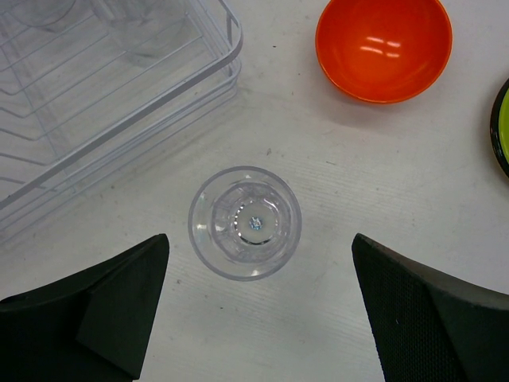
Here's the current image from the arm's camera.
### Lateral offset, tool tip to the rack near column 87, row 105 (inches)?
Roughly 7.5 in left for the rack near column 87, row 105.

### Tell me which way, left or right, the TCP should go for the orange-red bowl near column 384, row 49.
Right, judging by the image.

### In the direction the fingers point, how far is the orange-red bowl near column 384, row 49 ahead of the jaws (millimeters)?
210 mm.

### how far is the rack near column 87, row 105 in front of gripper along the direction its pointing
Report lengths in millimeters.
Around 214 mm to go.

